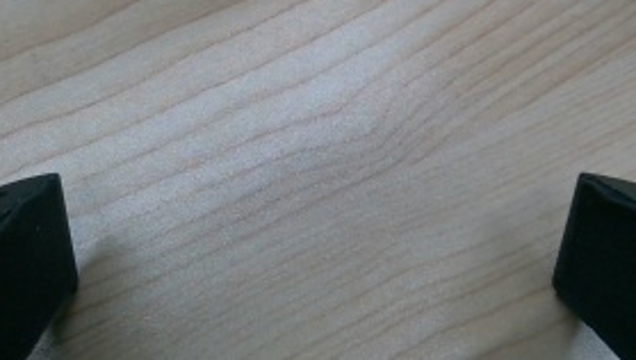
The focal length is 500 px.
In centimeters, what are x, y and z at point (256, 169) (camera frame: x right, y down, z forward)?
(-1.3, -0.2, 10.6)

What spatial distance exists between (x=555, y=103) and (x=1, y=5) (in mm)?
136

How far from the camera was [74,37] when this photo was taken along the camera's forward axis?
11.7 cm

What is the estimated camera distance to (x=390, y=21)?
12.7 cm

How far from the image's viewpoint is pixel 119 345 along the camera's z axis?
8.9cm

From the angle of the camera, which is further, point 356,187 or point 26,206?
point 356,187

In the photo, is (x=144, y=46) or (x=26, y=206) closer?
(x=26, y=206)

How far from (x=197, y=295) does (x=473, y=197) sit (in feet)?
0.201

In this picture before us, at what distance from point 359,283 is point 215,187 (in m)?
0.036

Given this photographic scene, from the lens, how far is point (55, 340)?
0.088 metres

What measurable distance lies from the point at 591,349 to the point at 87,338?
96mm

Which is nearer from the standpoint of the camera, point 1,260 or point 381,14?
point 1,260

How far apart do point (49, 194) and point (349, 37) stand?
7.9 cm

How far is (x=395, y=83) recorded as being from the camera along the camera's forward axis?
0.119 m

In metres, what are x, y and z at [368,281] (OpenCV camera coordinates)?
(0.010, 0.020, 0.099)

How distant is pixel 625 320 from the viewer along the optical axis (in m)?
0.076

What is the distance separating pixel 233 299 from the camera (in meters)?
0.095

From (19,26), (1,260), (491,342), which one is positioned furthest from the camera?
(19,26)

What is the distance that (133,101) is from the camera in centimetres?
11.1

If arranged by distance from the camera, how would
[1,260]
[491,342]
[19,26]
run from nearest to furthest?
[1,260], [491,342], [19,26]

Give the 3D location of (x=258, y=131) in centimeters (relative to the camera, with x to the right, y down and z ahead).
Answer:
(-1.3, -1.1, 11.0)

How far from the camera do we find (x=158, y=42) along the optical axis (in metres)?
0.118

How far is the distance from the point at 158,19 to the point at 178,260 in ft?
0.202
